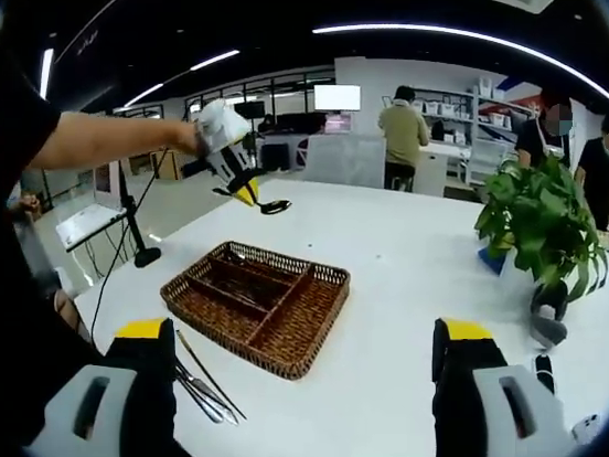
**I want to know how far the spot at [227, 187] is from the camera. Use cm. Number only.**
39.2

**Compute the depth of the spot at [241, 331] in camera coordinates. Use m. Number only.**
0.402

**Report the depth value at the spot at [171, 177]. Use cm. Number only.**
468.6

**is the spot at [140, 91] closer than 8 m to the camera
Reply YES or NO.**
YES.

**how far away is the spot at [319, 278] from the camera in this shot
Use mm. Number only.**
529

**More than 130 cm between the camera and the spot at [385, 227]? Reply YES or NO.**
NO.

